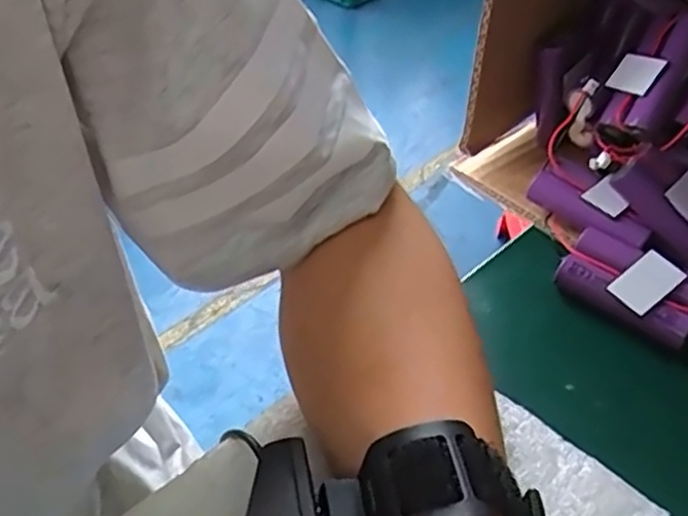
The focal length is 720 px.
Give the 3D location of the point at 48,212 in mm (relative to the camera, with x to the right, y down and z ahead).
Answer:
(-99, -15, 239)

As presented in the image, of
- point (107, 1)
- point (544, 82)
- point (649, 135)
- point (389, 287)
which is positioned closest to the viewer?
point (107, 1)

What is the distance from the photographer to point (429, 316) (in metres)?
0.266

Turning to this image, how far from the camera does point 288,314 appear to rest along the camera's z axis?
0.992 feet

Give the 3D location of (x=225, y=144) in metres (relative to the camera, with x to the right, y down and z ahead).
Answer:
(-0.040, -0.039, 0.243)

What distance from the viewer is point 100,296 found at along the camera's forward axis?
274 mm

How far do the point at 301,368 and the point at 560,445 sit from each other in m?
0.107

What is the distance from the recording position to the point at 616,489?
0.888 ft

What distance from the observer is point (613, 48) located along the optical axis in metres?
0.440

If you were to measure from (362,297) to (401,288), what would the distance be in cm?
1.5

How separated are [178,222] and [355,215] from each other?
0.069 m

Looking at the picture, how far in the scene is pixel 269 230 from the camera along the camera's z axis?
11.49 inches

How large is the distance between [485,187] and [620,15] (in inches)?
5.10

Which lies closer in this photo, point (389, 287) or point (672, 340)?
point (389, 287)

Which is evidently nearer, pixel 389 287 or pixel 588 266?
pixel 389 287

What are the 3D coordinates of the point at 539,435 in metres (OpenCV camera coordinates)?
(0.079, 0.071, 0.288)

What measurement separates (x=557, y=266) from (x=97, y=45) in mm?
241

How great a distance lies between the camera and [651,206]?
1.148ft

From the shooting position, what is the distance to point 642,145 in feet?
1.204

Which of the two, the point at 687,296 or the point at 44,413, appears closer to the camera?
the point at 44,413

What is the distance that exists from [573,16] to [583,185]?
156mm

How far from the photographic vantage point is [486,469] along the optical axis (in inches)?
8.14

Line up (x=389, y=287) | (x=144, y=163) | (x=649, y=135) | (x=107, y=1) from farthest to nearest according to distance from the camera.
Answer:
1. (x=649, y=135)
2. (x=389, y=287)
3. (x=144, y=163)
4. (x=107, y=1)
